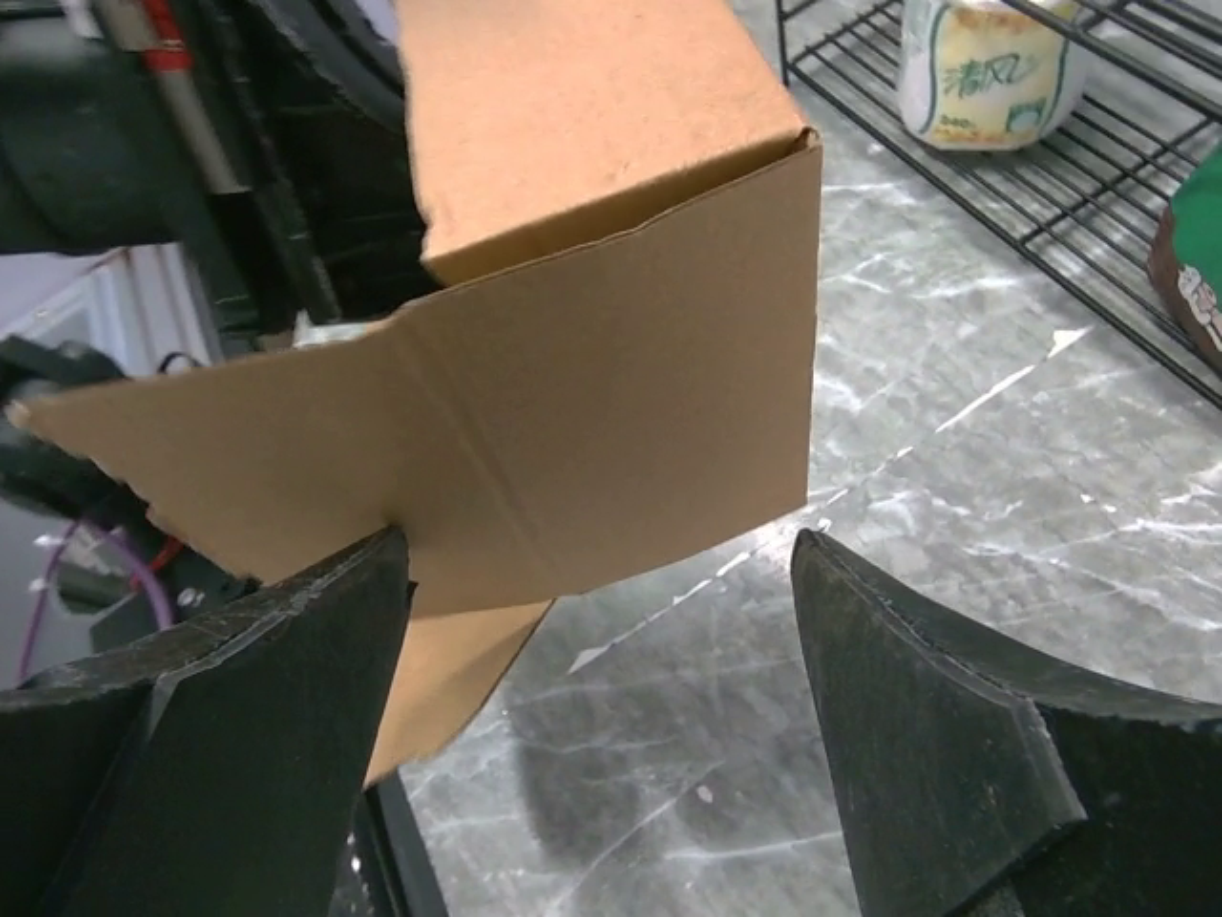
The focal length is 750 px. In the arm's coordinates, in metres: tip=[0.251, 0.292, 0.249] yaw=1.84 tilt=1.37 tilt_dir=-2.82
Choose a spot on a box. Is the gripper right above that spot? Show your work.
Box: pixel (575, 419)
Going straight down, the gripper lands at: (755, 724)
Offset right in the picture ≈ 0.003 m
Offset up in the picture ≈ 0.016 m
Picture right, in the arm's axes = (cos(yaw), sin(yaw)) = (cos(1.84), sin(1.84)) = (-0.266, 0.964)
Picture up, in the arm's axes = (-sin(yaw), cos(yaw)) = (-0.964, -0.266)
Move = offset right × picture right + offset up × picture up = 0.003 × (-0.266, 0.964) + 0.016 × (-0.964, -0.266) = (-0.016, -0.001) m
Target = tip + move = (0.251, 0.292) + (-0.016, -0.001) = (0.235, 0.291) m
Distance to move = √((-0.016)² + (-0.001)²) = 0.016 m
Lined up (within 0.02 m)? 0.016 < 0.02, so yes
